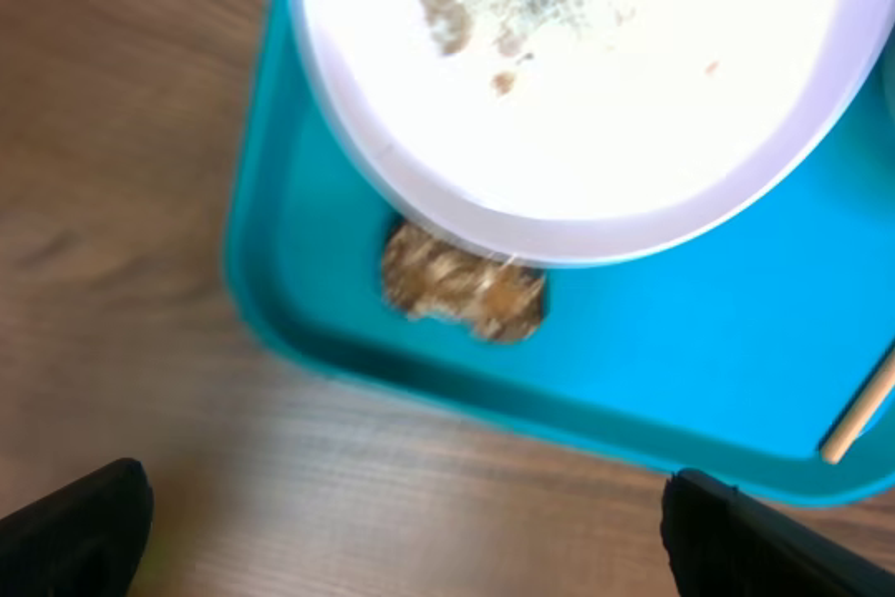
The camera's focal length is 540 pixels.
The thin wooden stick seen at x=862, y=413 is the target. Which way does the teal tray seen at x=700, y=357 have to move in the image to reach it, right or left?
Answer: Right.
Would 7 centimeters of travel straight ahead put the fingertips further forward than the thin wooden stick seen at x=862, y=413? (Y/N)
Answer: N.
